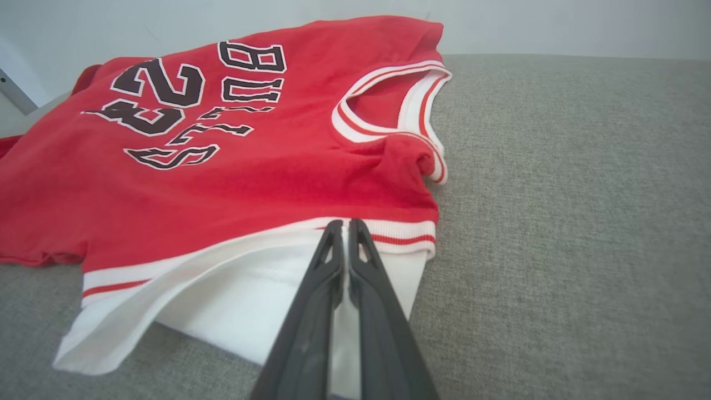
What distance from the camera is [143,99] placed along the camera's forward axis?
23.5 cm

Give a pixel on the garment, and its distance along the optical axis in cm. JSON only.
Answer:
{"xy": [221, 183], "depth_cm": 15.8}

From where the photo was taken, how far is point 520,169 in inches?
5.70

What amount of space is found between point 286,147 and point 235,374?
0.398 ft

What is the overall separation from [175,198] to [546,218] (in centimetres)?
19.6

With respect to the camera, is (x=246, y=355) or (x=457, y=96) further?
(x=457, y=96)

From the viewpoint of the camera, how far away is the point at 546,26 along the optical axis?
1.180 feet

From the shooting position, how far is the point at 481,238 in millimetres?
123

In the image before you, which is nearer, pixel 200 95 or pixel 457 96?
pixel 457 96

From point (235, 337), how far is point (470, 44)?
19.07 inches

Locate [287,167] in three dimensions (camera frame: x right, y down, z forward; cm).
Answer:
(-3.7, -2.9, 14.5)

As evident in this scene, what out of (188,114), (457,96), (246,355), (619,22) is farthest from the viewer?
(619,22)

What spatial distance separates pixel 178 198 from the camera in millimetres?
157

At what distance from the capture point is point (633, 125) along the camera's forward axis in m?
0.16

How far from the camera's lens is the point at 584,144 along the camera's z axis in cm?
15.1

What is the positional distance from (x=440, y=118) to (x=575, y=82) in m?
0.11

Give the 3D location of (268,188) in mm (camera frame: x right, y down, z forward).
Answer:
(-49, -19, 150)

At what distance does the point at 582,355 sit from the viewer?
0.297ft
